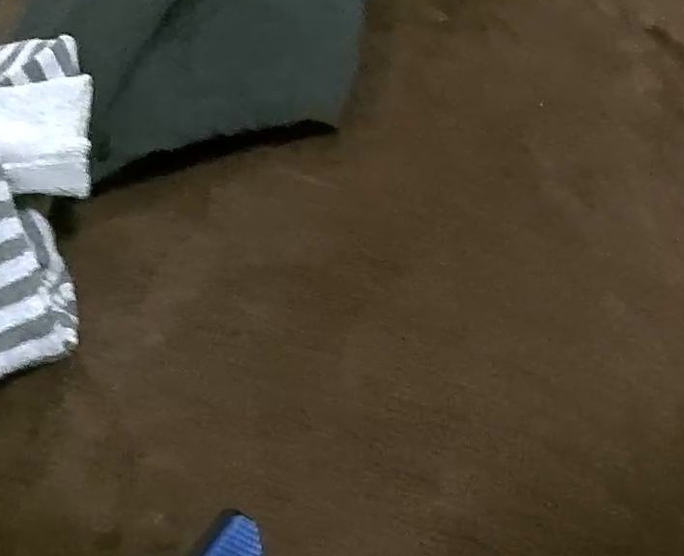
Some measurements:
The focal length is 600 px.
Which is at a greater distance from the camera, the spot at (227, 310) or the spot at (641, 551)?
spot at (227, 310)

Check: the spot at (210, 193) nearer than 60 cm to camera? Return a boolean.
true

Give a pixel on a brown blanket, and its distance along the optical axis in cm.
(488, 291), 22.5 cm

